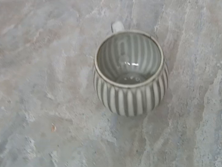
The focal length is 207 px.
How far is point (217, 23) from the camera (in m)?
0.375
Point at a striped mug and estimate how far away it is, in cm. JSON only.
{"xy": [130, 101], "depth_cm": 24.2}
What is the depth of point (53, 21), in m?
0.417
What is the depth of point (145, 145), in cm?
27.1
